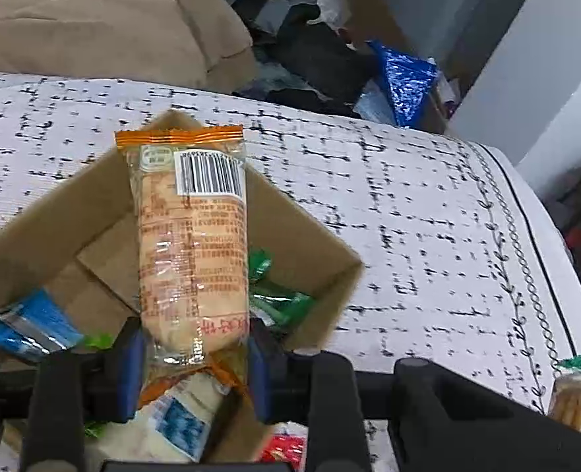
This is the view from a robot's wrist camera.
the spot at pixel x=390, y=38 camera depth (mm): 1424
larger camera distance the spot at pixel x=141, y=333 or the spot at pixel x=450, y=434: spot at pixel x=141, y=333
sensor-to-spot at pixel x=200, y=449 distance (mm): 217
